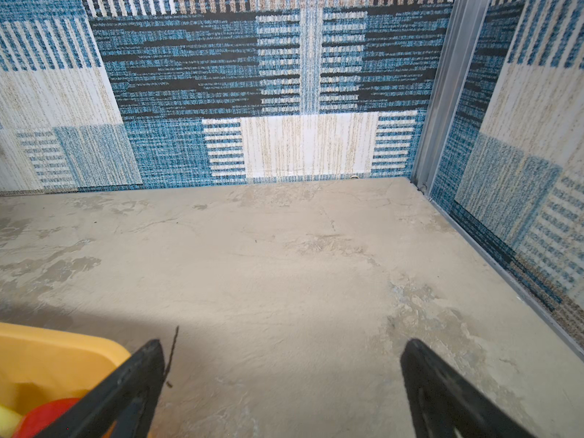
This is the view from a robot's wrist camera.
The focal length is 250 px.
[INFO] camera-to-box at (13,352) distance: 0.15 m
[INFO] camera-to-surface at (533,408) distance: 0.18 m
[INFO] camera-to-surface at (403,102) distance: 0.45 m
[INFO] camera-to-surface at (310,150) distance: 0.48 m
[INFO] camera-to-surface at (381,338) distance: 0.23 m
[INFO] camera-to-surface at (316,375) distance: 0.20 m
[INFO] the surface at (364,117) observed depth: 0.46 m
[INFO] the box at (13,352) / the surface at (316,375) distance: 0.21 m
